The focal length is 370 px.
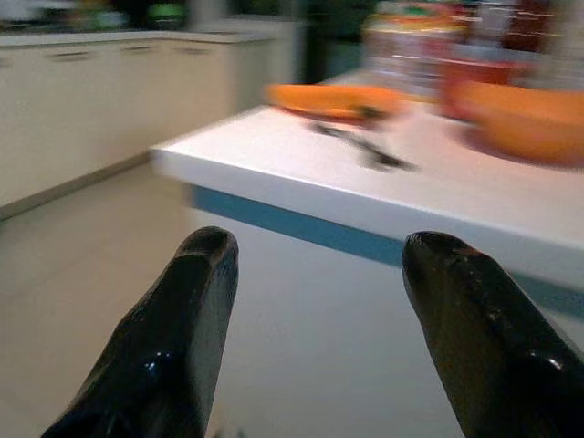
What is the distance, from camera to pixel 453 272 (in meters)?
0.076

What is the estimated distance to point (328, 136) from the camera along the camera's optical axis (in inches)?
17.31

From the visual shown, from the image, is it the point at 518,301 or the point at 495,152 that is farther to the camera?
the point at 495,152

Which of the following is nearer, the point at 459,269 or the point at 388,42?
the point at 459,269

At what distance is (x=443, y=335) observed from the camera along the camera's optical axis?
81 mm

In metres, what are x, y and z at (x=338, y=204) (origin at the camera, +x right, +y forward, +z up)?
(0.040, 0.322, 0.010)

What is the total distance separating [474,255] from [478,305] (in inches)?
0.62

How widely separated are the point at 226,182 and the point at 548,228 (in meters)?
0.274

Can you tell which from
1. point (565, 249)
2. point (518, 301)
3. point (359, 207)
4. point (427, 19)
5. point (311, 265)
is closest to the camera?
point (518, 301)

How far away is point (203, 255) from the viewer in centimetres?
8.0

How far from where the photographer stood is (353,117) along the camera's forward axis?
1.615 feet

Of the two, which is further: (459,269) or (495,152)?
(495,152)

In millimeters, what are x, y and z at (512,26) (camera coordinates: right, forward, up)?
(324, 543, 279)

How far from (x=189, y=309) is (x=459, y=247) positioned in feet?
0.196

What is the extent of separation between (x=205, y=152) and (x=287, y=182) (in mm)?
105

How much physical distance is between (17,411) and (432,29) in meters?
1.177

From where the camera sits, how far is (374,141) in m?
0.425

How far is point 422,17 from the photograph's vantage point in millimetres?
616

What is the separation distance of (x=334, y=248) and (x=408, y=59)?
42.5 centimetres

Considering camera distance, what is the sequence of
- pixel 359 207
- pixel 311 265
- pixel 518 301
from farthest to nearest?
pixel 311 265, pixel 359 207, pixel 518 301

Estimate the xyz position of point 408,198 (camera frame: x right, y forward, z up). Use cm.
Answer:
(9.4, 30.0, 1.4)

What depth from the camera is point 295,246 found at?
1.257 ft

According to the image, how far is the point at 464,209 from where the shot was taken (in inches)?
11.28
